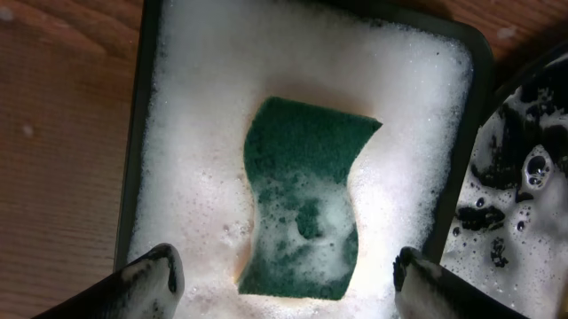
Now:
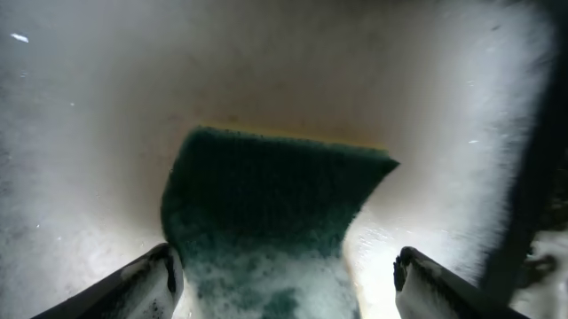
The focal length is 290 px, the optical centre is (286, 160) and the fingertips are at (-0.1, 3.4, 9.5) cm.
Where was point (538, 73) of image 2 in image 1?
[464, 80]
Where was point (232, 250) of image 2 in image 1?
[284, 168]
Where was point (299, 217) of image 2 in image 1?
[324, 152]
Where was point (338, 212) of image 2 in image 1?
[347, 152]
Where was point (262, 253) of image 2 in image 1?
[302, 171]
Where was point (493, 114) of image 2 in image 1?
[439, 104]
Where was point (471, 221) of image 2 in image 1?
[427, 170]
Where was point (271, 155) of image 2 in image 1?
[310, 114]
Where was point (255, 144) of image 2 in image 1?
[303, 107]
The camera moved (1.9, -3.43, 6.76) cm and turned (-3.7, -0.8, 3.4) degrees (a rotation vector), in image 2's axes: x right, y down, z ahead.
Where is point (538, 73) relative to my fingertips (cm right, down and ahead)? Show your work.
Same point in image 1: (464, 80)
Lens distortion: small
Corrected for the turn = (464, 80) rotated by (3.7, 0.8, -3.4) degrees = (468, 48)
Shift in x = 468 - 538 = -70 px
Pixels from centre = 468 - 286 = 182 px
Depth = (focal length * move right - pixels from centre * move ahead) / shift = (290 * 1.9 - 182 * 6.76) / (-70) = (551 - 1230.32) / (-70) = -679.32 / (-70) = 9.7 cm
Right of the camera ≈ 8.6 cm
Down from the camera ≈ -3.0 cm
Offset = (right, down, depth) - fingertips = (8.6, -3.0, 9.7) - (-0.1, 3.4, 9.5) = (8.7, -6.4, 0.2) cm
Is that point where the fingertips would close? no
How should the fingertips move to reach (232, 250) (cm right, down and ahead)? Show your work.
Same point in image 1: (284, 168)
Lens distortion: small
Corrected for the turn = (284, 168) rotated by (3.7, 0.8, -3.4) degrees = (288, 149)
Shift in y = 149 - 250 = -101 px
Pixels from centre = 149 - 160 = -11 px
Depth = (focal length * move down - pixels from centre * move ahead) / shift = (290 * (-3.43) - (-11) * 6.76) / (-101) = (-994.7 - (-74.36)) / (-101) = -920.34 / (-101) = 9.1 cm
Right of the camera = (x - centre x) * depth / focal length = (232 - 286) * 9.1 / 290 = -1.7 cm
Down from the camera = (y - centre y) * depth / focal length = (250 - 160) * 9.1 / 290 = 2.8 cm
Offset = (right, down, depth) - fingertips = (-1.7, 2.8, 9.1) - (-0.1, 3.4, 9.5) = (-1.6, -0.6, -0.4) cm
Is that point where the fingertips would close? yes
